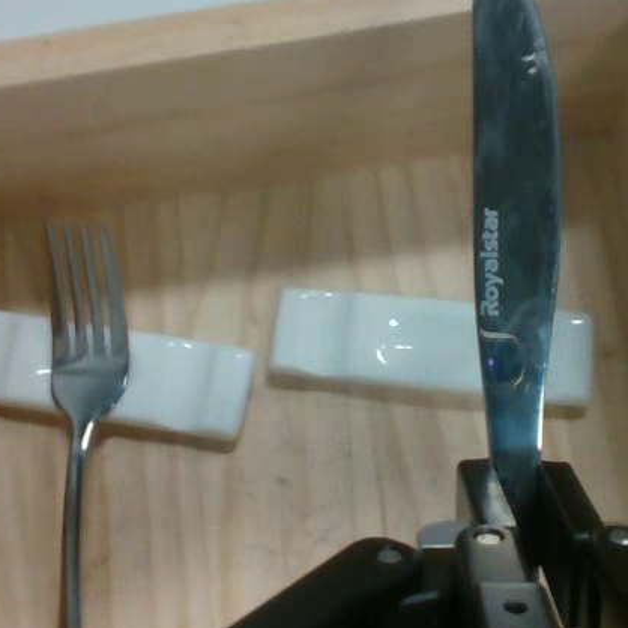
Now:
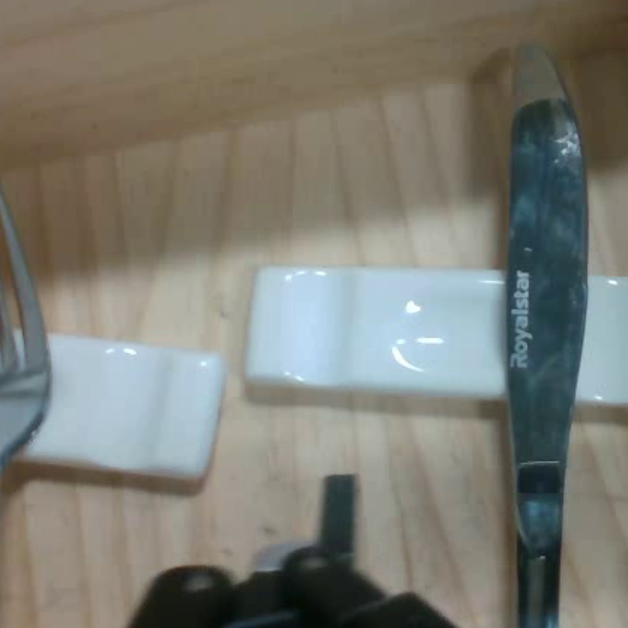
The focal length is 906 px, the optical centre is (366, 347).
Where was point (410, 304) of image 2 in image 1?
[392, 320]
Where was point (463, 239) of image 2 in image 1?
[434, 275]
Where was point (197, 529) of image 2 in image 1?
[230, 477]
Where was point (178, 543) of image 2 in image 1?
[215, 487]
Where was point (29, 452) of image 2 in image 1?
[110, 416]
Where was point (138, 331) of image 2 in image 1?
[192, 331]
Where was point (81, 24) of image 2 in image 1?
[172, 116]
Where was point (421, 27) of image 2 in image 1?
[408, 123]
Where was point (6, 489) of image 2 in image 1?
[92, 442]
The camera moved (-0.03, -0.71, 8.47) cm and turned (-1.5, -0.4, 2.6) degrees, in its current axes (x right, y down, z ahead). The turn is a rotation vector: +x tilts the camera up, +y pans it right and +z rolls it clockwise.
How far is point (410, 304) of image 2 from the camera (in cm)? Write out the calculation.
In image 1: (392, 320)
Lens distortion: small
Without the rotation = (392, 320) rotated by (1.5, 0.4, -2.6) degrees = (397, 295)
Parallax in x = 397 - 410 = -13 px
Pixels from centre = 397 - 366 = 31 px
Depth = (focal length · move right - pixels from centre · move ahead) / parallax = (906 · (-0.03) - 31 · 8.47) / (-13) = (-27.18 - 262.57) / (-13) = -289.75 / (-13) = 22.3 cm
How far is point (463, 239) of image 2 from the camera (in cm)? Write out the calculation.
In image 1: (434, 275)
Lens distortion: small
Without the rotation = (434, 275) rotated by (1.5, 0.4, -2.6) degrees = (437, 248)
Parallax in x = 437 - 463 = -26 px
Pixels from centre = 437 - 366 = 71 px
Depth = (focal length · move right - pixels from centre · move ahead) / parallax = (906 · (-0.03) - 71 · 8.47) / (-26) = (-27.18 - 601.37) / (-26) = -628.55 / (-26) = 24.2 cm
